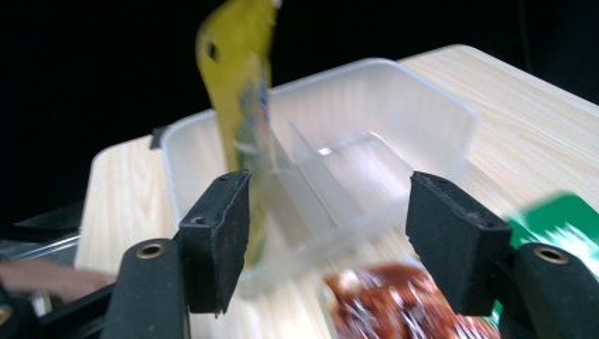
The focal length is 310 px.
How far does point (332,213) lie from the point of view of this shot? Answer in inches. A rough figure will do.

About 12 in

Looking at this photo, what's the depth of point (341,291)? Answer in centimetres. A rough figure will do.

About 23 cm

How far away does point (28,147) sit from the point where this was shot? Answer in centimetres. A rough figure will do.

About 87 cm

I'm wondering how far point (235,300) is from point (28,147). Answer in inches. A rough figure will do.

About 38 in

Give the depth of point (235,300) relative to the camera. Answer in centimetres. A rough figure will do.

About 25 cm

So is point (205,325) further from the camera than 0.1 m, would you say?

Yes

